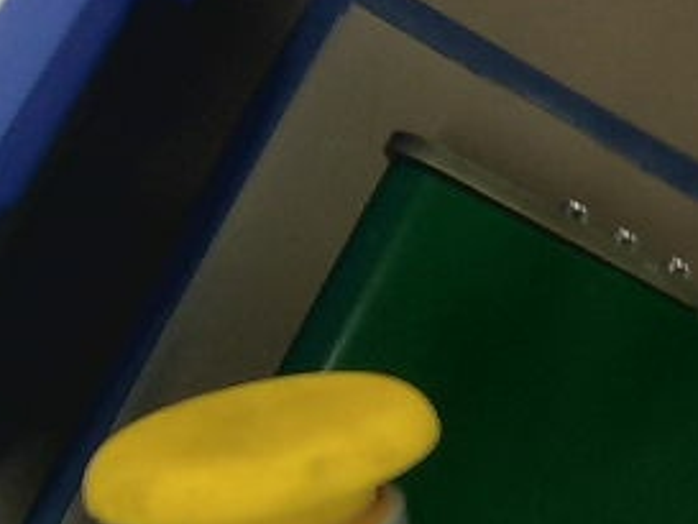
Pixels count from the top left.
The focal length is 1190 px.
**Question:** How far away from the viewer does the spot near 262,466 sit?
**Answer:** 5.2 in

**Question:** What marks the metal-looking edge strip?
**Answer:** It has a row of small, shiny dots along it.

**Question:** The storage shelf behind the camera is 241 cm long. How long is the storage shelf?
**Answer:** The storage shelf is 241 cm long.

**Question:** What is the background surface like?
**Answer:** It is a dull grey-brown surface crossed by blue stripes.

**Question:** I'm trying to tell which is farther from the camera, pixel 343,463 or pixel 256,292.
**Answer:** Pixel 256,292

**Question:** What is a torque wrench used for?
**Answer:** It tightens a bolt or nut to a set torque.

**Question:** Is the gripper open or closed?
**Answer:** Can't tell from this view

